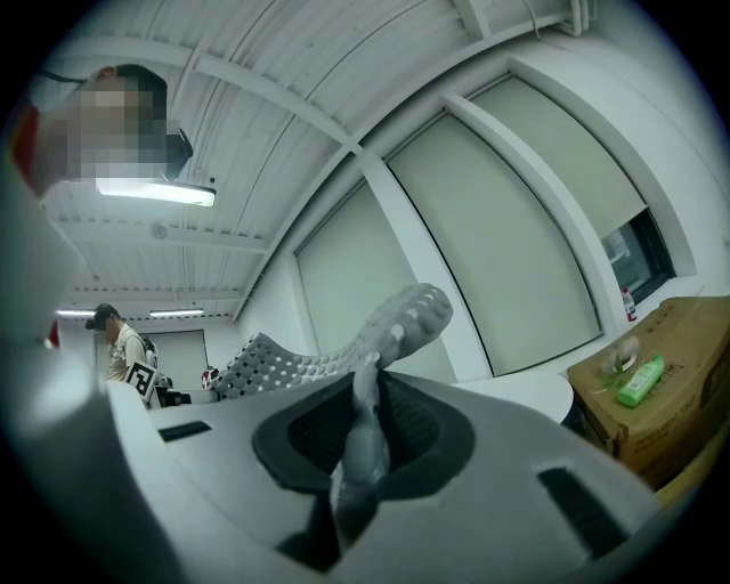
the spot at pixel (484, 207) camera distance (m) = 0.973
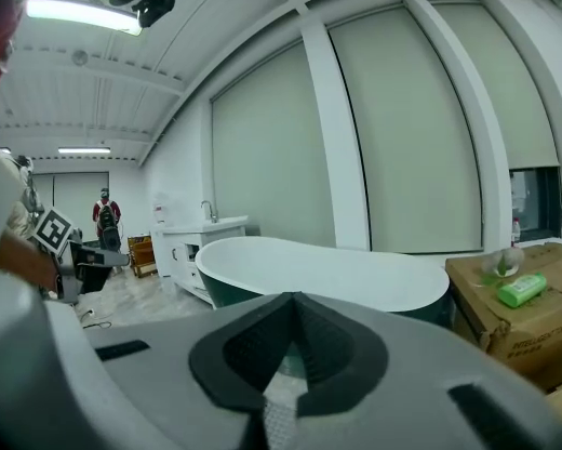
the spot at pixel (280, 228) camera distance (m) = 1.467
